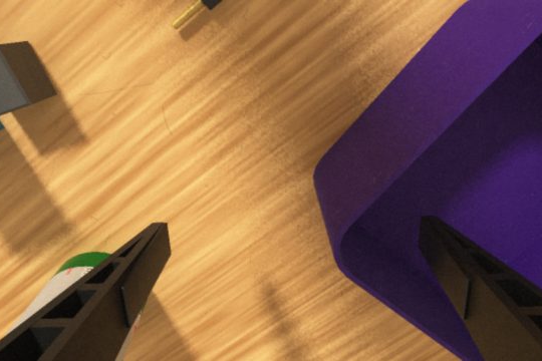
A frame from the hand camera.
Relative to where the hand is now, is the bin seen at (487, 163) left or right? Right
To aim at the block seen at (7, 80), where should the TCP go, across and up or down (centimeters)? Left 12.0 centimeters; up 5.1 centimeters
how far do I still have to push forward to be even with the bin seen at (487, 163)
(in centimeters) 8.1 centimeters
For point (490, 64), what's the left/right correction for the gripper (centimeters)? Right 6.7 centimeters
how far is point (153, 120) off the gripper centerline, left or right (centimeters)? Left 7.1 centimeters
For the gripper to line up with point (490, 64), what vertical move in the gripper's own frame is needed (centimeters)? Up 5.9 centimeters
Please estimate how far point (490, 64) lies ahead of the gripper tips along its pointing axis. (in centimeters) 1.0 centimeters
